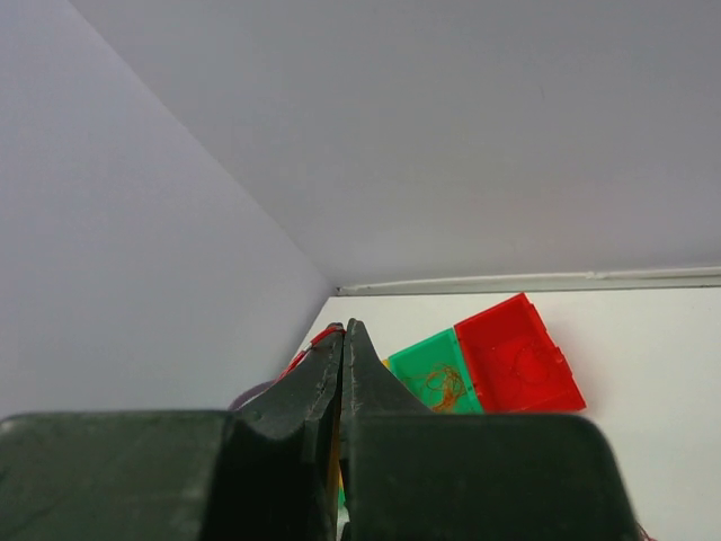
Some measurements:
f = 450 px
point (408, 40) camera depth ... 0.56 m
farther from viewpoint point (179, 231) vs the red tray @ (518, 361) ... Point (179, 231)
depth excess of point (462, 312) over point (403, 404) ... 0.74 m
